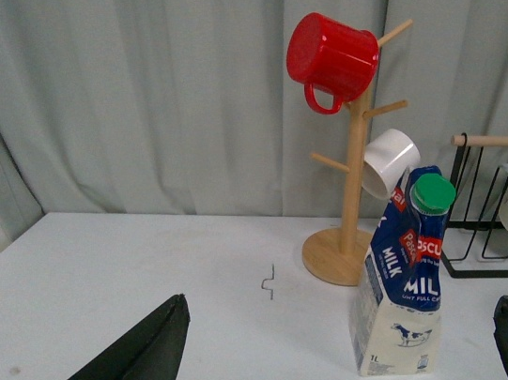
Would a person facing the camera need to reach to their right to get the cup?
Answer:
No.
Is the cup's pixel x-coordinate less than half the image width?
Answer:
No.
